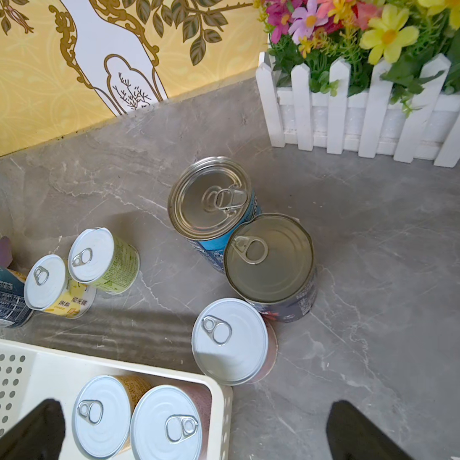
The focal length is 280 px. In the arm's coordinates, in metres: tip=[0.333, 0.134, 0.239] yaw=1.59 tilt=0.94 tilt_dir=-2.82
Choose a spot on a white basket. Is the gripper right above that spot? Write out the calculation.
White basket: at (51, 373)
Going straight down, the gripper lands at: (279, 397)
Gap right in the picture ≈ -0.319 m
Gap up in the picture ≈ 0.024 m
Picture right, in the arm's axes = (cos(yaw), sin(yaw)) = (cos(1.59), sin(1.59)) = (-0.019, 1.000)
Picture up, in the arm's axes = (-sin(yaw), cos(yaw)) = (-1.000, -0.019)
Move = gap right * picture right + gap up * picture up = -0.319 * (-0.019, 1.000) + 0.024 * (-1.000, -0.019) = (-0.018, -0.319) m
Goal = tip + move = (0.333, 0.134) + (-0.018, -0.319) = (0.315, -0.185) m
Length of the move = sqrt((-0.018)^2 + (-0.319)^2) = 0.320 m
Lined up (within 0.02 m)? 0.320 >= 0.02, so no
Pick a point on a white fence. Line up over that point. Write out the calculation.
White fence: at (359, 123)
Going straight down, the gripper lands at: (279, 397)
Gap right in the picture ≈ 0.121 m
Gap up in the picture ≈ 0.256 m
Picture right, in the arm's axes = (cos(yaw), sin(yaw)) = (cos(1.59), sin(1.59)) = (-0.019, 1.000)
Picture up, in the arm's axes = (-sin(yaw), cos(yaw)) = (-1.000, -0.019)
Move = gap right * picture right + gap up * picture up = 0.121 * (-0.019, 1.000) + 0.256 * (-1.000, -0.019) = (-0.258, 0.116) m
Goal = tip + move = (0.333, 0.134) + (-0.258, 0.116) = (0.075, 0.250) m
Length of the move = sqrt((-0.258)^2 + 0.116^2) = 0.283 m
Already lined up (within 0.02 m)? 0.283 >= 0.02, so no
